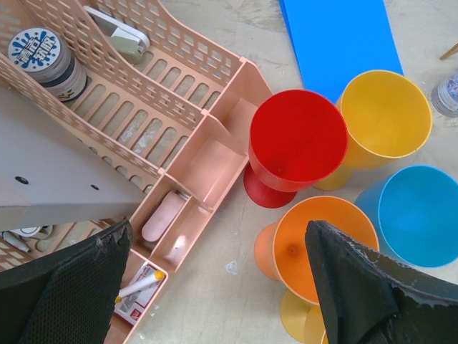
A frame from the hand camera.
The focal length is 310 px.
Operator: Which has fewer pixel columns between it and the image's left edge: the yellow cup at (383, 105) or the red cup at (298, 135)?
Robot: The red cup
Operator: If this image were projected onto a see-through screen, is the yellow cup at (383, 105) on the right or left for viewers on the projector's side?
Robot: Right
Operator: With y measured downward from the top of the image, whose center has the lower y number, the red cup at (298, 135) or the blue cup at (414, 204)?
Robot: The red cup
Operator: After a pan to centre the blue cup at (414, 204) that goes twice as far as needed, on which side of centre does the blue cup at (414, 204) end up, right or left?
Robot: Left
